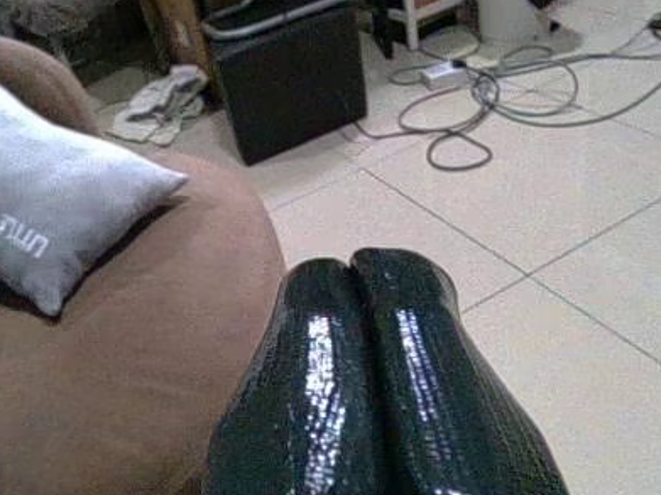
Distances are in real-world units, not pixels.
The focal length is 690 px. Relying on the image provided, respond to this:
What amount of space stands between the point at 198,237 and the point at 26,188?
213 mm

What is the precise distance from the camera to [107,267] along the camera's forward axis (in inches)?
32.97

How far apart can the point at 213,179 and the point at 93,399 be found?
417 millimetres

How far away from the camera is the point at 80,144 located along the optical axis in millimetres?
865

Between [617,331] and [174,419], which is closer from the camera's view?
[174,419]

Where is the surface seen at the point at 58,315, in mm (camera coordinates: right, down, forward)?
(-313, 78, 788)

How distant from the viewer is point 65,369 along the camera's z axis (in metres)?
0.72

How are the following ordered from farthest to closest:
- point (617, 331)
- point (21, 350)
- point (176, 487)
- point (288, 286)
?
point (617, 331) > point (21, 350) > point (176, 487) > point (288, 286)

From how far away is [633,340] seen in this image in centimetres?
115.0

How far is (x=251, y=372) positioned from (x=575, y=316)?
1215mm

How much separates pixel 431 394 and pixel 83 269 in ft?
2.65

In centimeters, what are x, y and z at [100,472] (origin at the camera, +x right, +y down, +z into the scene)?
(-21.2, 20.7, 63.7)

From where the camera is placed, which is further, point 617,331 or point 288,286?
point 617,331

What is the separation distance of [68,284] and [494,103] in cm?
134.6

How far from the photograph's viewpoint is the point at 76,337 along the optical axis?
0.76 metres

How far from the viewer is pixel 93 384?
0.70 m

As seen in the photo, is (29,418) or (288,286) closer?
(288,286)

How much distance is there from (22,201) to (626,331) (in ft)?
3.08

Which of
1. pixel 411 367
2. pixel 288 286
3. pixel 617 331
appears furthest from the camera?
pixel 617 331

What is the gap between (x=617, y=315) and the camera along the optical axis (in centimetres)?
119.8

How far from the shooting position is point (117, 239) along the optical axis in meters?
0.85

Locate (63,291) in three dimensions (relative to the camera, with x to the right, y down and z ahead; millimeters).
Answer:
(-308, 50, 787)

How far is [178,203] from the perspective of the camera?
0.94 m
